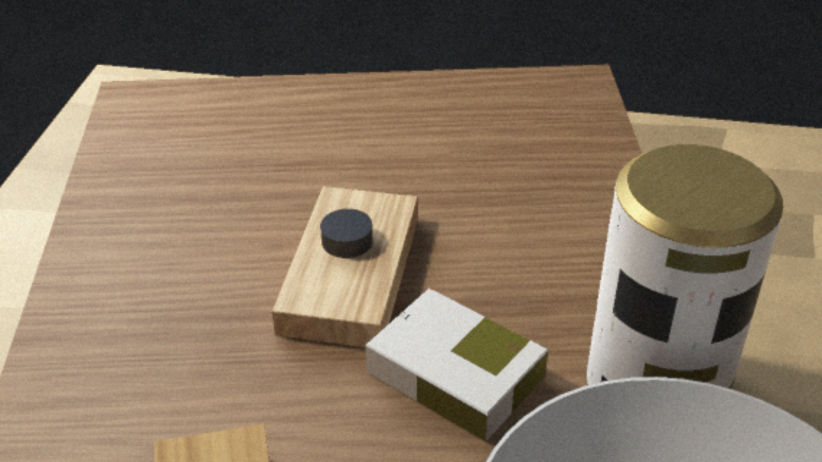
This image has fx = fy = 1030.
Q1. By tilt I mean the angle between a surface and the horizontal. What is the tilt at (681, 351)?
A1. 90°

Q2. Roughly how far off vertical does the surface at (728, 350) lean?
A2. 1°

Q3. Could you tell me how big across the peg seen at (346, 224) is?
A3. 0.028 meters

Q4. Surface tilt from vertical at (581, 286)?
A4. 90°

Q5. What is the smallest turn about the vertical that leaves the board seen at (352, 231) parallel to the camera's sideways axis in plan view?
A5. 80°

